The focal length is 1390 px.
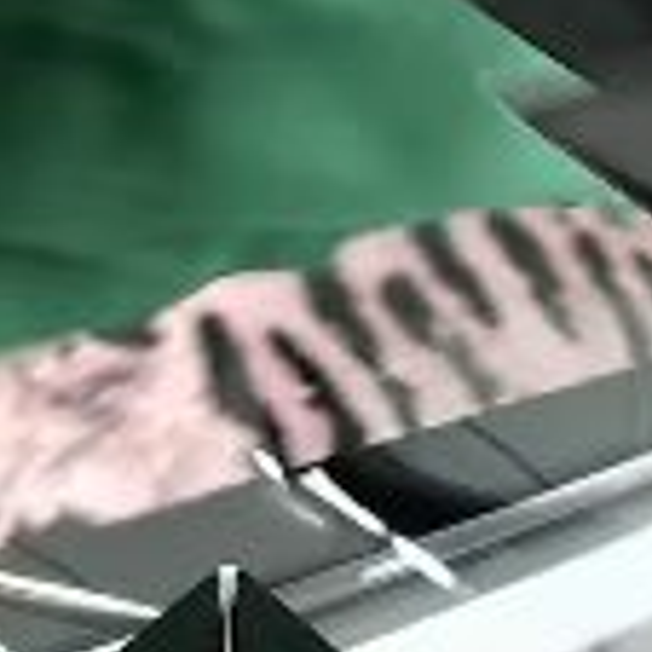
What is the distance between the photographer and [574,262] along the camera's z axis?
554 millimetres

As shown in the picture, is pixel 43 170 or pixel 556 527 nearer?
pixel 43 170

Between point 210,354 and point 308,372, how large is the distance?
0.140 ft

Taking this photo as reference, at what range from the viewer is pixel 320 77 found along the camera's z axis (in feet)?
1.43

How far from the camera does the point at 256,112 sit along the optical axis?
1.409 ft

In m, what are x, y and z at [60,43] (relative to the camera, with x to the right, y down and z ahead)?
(-0.074, -0.079, 0.387)

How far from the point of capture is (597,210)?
21.97 inches

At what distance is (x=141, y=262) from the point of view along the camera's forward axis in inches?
16.35

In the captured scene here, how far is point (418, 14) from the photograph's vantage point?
0.44 m

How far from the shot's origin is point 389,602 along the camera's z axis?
20.20 inches

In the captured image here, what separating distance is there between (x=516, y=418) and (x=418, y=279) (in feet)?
0.27

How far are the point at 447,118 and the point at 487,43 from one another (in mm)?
27

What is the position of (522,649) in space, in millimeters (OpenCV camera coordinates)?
(78, 128, 548)

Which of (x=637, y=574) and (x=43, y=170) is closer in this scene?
(x=43, y=170)

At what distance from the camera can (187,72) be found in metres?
0.41

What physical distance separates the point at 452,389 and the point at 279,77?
0.490 ft

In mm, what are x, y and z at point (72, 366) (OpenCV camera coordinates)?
(-76, 12, 414)

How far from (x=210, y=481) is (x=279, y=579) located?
5.2cm

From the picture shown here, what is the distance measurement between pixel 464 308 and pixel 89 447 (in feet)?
0.53

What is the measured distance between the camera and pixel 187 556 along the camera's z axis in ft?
1.49
